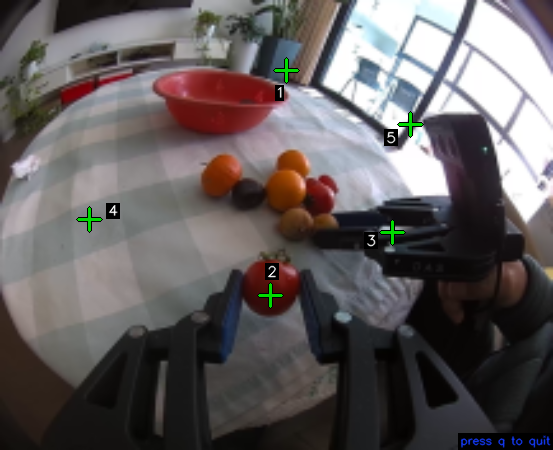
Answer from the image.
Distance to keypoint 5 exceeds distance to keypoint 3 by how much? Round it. 1.49 m
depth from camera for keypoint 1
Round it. 1.95 m
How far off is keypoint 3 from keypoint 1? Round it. 2.49 m
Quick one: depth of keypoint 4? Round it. 0.14 m
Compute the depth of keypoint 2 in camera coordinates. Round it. 0.10 m
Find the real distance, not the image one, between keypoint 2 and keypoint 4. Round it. 0.17 m
